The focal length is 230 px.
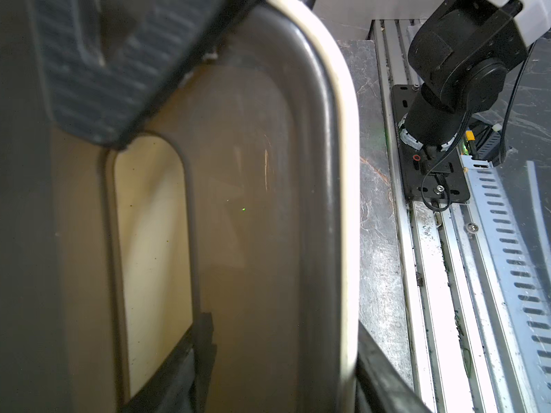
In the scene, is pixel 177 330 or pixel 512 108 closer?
pixel 177 330

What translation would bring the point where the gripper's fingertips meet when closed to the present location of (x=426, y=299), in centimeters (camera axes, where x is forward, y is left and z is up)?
(14.3, -15.5, -4.2)

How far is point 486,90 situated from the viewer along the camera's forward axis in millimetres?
212

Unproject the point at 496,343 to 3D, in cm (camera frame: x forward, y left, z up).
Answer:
(21.7, -20.4, -11.8)

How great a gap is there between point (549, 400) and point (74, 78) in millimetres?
355

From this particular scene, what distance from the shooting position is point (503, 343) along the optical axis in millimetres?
217

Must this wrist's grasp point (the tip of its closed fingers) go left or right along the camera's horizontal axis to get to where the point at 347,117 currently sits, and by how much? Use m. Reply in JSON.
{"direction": "right", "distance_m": 0.016}

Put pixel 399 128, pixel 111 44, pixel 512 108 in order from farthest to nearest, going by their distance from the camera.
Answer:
pixel 512 108 > pixel 399 128 > pixel 111 44

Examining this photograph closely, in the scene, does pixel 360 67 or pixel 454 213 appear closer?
pixel 454 213

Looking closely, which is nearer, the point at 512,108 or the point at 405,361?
the point at 405,361

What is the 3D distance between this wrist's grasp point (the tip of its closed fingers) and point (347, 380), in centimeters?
4.0

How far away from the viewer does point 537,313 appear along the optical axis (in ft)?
0.740

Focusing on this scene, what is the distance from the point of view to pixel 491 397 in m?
0.202

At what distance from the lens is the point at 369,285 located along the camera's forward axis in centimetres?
24.8

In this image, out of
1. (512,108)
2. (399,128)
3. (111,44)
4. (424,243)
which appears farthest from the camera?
(512,108)

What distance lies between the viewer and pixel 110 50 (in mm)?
47

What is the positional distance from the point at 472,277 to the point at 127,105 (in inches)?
12.57

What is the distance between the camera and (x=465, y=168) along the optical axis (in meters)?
0.299

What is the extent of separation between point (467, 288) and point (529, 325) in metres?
0.054

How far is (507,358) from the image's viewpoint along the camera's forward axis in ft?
0.696

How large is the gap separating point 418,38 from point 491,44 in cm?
5.9

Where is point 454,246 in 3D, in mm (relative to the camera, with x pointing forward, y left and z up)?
(260, -200, -41)

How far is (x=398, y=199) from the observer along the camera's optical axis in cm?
29.1

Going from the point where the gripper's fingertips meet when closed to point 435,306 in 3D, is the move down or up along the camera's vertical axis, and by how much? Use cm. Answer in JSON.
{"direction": "down", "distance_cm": 4.7}

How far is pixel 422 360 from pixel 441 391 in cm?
2.3

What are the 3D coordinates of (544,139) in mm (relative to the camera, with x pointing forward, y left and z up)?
(316, -374, 87)

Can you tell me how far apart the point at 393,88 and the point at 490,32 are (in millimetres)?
186
